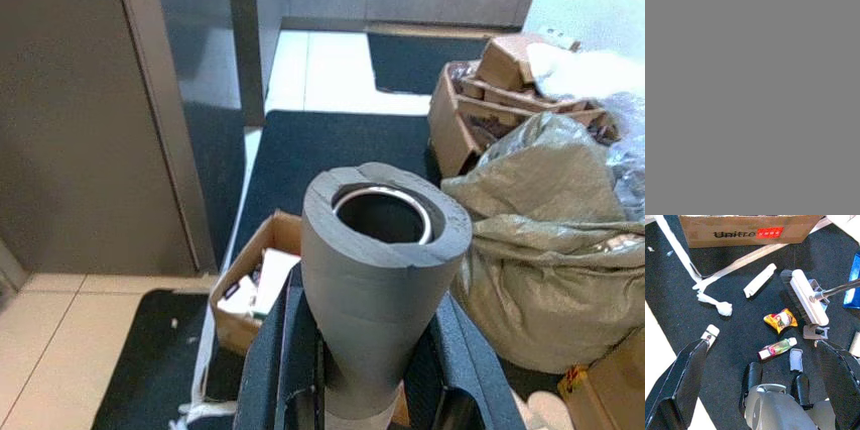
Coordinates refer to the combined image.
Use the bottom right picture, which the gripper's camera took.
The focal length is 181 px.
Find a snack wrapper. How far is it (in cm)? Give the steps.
Location: (780, 319)
Edges: (769, 325), (793, 315)
Apparent size = √((793 − 769)² + (325 − 315)²) = 26 px
Physical size ≈ 10.1 cm
Depth = focal length × physical size ÷ apparent size = 181 × 10.1 ÷ 26 = 70.3 cm
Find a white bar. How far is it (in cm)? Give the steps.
Location: (759, 280)
Edges: (745, 295), (775, 265)
Apparent size = √((775 − 745)² + (295 − 265)²) = 42 px
Physical size ≈ 17.3 cm
Depth = focal length × physical size ÷ apparent size = 181 × 17.3 ÷ 42 = 74.6 cm
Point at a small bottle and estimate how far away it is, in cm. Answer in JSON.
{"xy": [777, 347], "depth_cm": 68.8}
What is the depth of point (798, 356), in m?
0.715
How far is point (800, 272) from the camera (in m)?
0.606
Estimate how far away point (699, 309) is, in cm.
68.0
